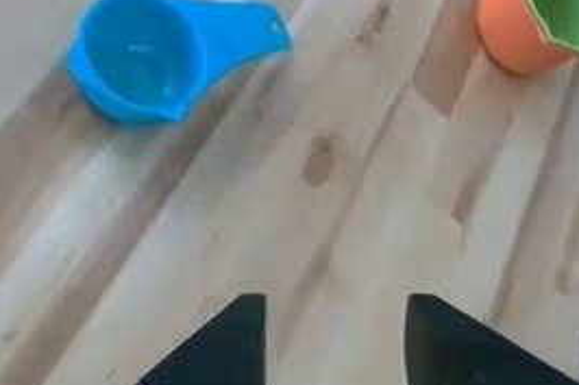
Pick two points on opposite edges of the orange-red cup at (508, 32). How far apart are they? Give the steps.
True size ≈ 4.3 cm
Edge pixels: (483, 48), (531, 18)
Size in the image = √((531 − 483)² + (48 − 18)²) = 57 px
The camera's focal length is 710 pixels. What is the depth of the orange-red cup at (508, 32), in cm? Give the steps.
Depth = focal length × true size ÷ size in the image = 710 × 4.3 ÷ 57 = 53.6 cm
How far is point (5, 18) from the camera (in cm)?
35.5
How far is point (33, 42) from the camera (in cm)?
35.9
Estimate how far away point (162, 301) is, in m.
0.358
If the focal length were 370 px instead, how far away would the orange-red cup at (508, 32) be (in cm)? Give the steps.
Depth = focal length × true size ÷ size in the image = 370 × 4.3 ÷ 57 = 27.9 cm
